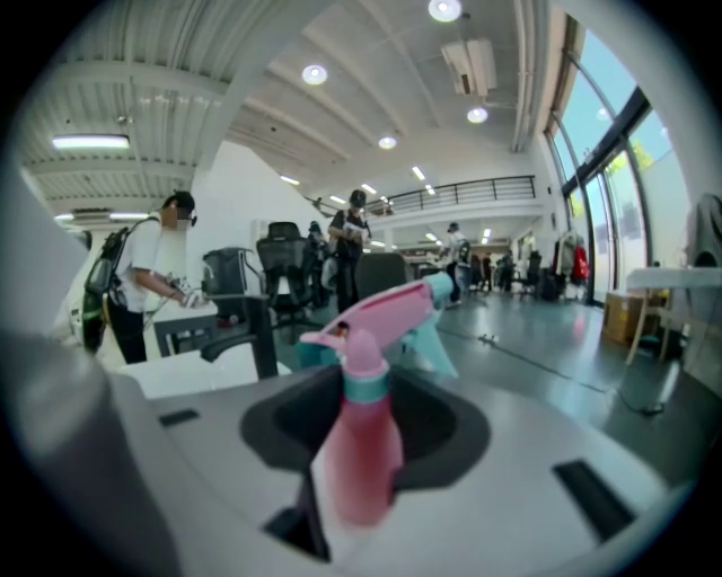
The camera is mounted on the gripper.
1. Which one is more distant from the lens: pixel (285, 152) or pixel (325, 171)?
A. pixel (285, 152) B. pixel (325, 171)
B.
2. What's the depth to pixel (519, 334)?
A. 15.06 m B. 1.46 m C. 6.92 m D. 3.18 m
B.
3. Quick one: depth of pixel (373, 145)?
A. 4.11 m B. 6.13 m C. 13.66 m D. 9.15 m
B.
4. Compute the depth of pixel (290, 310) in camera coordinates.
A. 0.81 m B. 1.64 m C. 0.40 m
B.
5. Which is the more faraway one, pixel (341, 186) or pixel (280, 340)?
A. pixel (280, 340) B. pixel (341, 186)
B.
